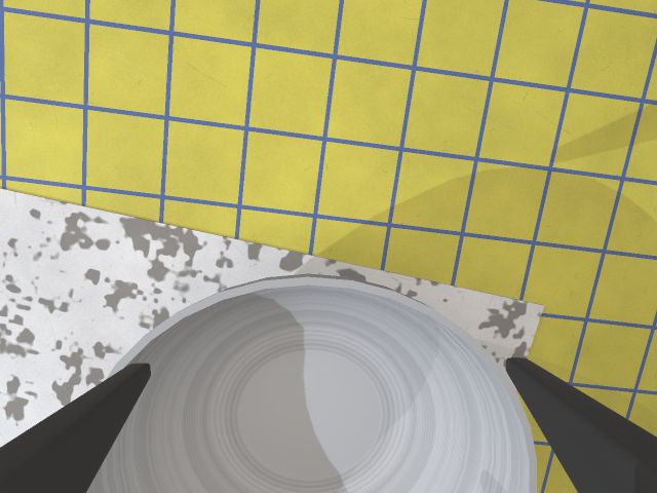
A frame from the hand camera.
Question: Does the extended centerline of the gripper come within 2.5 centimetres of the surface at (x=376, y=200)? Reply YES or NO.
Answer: NO.

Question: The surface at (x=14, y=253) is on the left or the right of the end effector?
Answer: Left.

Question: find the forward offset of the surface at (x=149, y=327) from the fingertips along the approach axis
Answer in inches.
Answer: 3.7 inches.

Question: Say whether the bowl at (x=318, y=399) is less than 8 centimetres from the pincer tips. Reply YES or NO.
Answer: NO.

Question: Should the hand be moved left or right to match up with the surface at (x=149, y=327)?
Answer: Left.

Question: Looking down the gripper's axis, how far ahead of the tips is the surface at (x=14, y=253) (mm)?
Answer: 94 millimetres.

